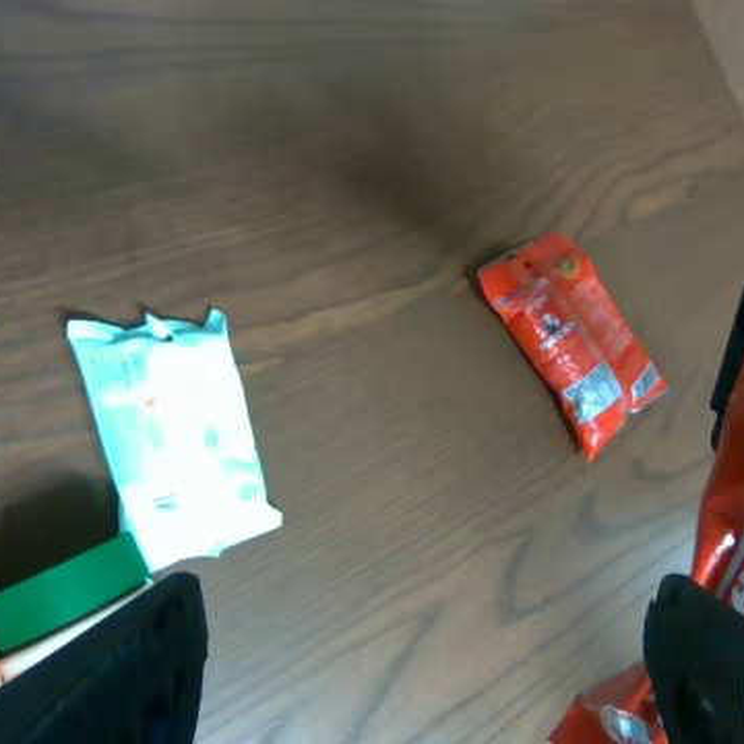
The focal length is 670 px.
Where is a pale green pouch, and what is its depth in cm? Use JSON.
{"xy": [158, 368], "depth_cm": 34.6}
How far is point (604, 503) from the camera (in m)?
0.520
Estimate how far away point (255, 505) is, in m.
0.363
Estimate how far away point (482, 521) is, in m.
0.458
